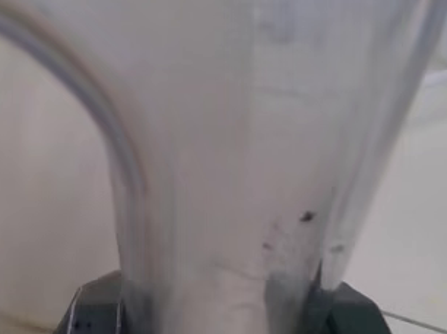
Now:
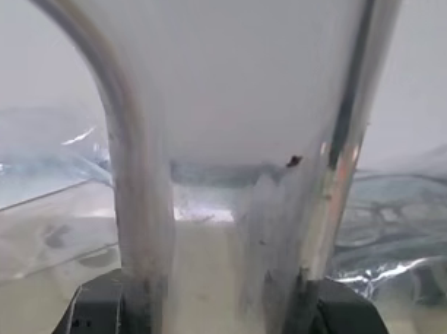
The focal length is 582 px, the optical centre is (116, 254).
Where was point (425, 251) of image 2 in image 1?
out of view
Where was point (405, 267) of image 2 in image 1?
out of view
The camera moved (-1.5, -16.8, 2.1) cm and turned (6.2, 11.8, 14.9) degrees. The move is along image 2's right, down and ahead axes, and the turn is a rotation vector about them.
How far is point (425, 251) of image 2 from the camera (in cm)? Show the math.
Match in image 1: out of view, so can't triangulate
Depth by eye ≈ 41.2 cm
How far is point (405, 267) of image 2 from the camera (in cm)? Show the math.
Match in image 1: out of view, so can't triangulate
Depth by eye ≈ 41.2 cm
